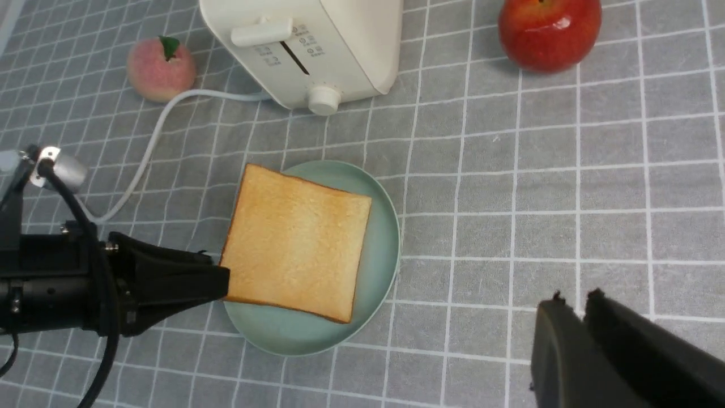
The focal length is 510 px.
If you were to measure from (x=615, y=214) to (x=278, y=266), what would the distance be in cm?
27.4

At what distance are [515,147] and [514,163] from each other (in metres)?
0.016

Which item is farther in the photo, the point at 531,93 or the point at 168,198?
the point at 168,198

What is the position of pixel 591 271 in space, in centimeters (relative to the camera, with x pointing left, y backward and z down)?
(-16.4, -38.8, 4.4)

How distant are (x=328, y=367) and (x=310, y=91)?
0.254 metres

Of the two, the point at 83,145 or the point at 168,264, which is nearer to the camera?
the point at 168,264

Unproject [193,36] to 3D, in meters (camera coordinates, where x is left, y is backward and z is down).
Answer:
(0.240, -0.690, -0.236)

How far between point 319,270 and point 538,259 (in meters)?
0.181

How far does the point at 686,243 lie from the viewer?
0.368 m

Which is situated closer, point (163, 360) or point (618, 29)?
point (618, 29)

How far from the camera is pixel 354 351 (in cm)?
44.1

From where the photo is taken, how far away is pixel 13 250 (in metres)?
0.310

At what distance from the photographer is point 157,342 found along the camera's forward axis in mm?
532

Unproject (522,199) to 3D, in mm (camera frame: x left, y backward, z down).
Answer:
(-124, -427, -11)

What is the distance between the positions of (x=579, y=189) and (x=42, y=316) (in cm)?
38.6

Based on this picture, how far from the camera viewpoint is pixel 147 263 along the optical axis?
0.342 m

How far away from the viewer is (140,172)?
2.076 ft

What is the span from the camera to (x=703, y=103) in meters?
0.397

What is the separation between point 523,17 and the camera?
40.8cm

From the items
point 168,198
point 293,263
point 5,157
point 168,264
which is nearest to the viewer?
point 168,264

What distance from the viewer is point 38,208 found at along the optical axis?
2.300 feet

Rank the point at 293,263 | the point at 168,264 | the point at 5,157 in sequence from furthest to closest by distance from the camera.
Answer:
the point at 5,157, the point at 293,263, the point at 168,264

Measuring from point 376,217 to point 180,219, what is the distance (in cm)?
24.6
